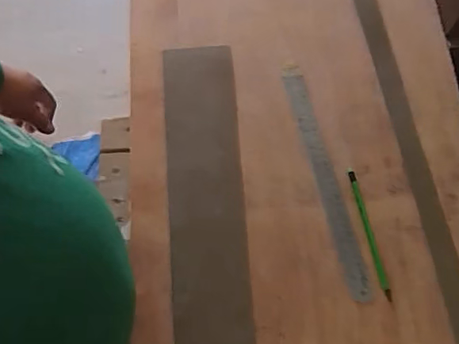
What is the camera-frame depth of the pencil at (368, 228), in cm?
58.4
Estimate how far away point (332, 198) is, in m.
0.607
